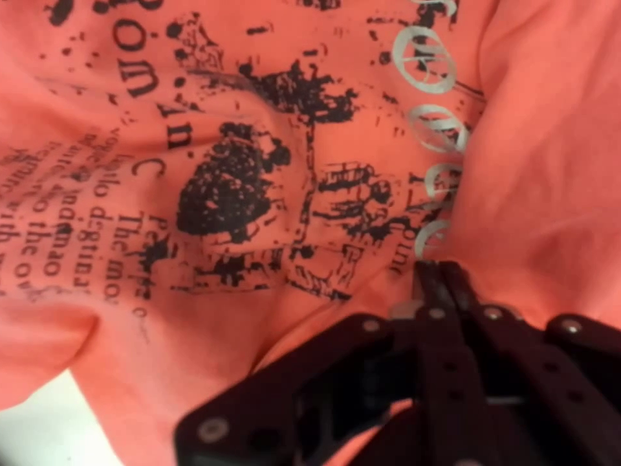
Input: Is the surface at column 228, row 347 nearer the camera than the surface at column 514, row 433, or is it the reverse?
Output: The surface at column 514, row 433
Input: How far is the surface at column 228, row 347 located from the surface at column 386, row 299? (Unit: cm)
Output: ~6.7 centimetres
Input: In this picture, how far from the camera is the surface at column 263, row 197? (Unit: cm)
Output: ~17.6 centimetres
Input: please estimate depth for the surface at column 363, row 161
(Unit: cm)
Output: ~19.0 centimetres
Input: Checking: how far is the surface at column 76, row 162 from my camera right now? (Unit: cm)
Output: ~17.4 centimetres
